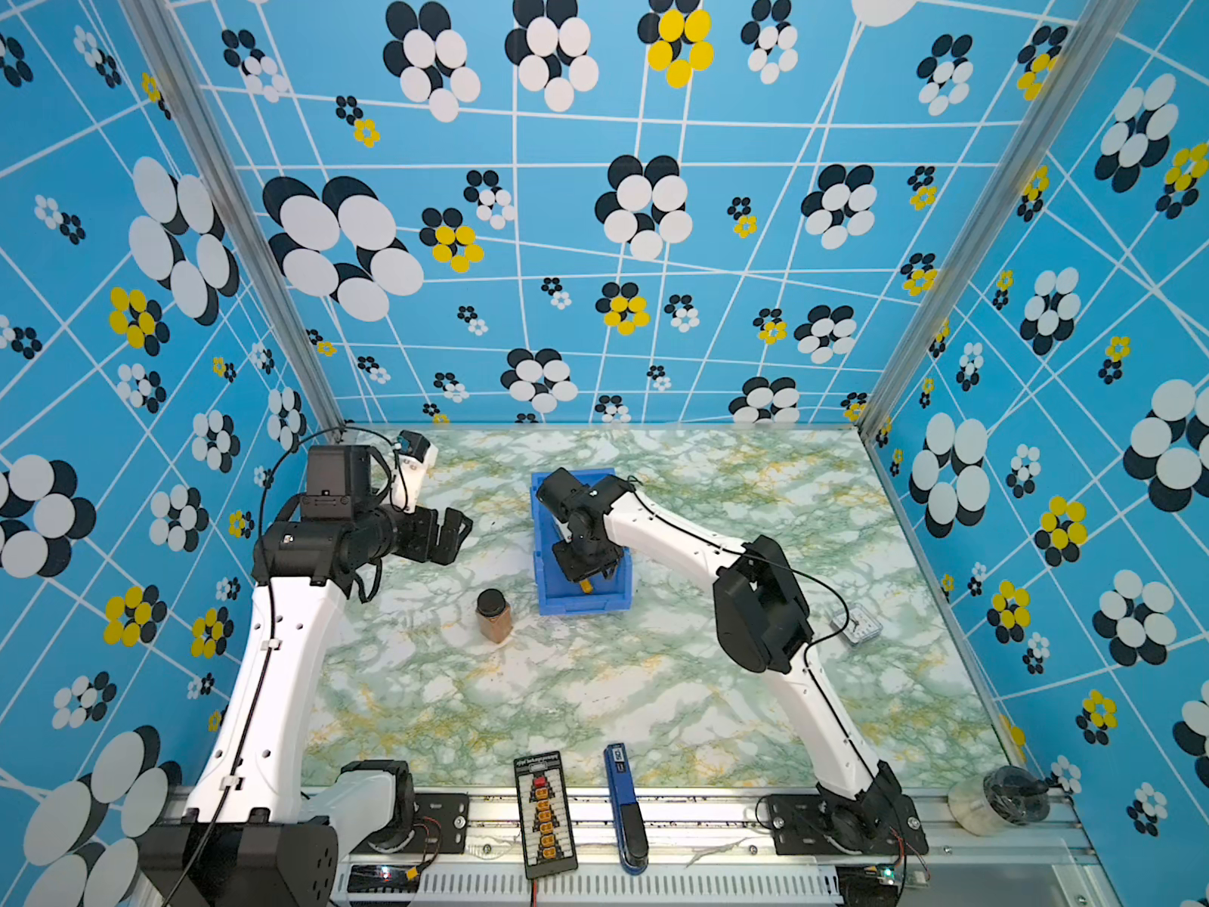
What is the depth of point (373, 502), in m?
0.671
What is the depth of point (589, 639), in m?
0.921
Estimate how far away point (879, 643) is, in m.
0.907
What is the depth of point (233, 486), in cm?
91.6
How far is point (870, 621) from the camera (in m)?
0.912
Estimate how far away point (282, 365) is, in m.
1.073
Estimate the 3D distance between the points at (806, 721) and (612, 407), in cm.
76.4
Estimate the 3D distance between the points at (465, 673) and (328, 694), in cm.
21.3
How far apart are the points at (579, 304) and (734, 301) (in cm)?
29.0
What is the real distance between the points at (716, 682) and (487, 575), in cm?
42.5
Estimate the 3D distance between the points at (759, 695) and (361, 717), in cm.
61.2
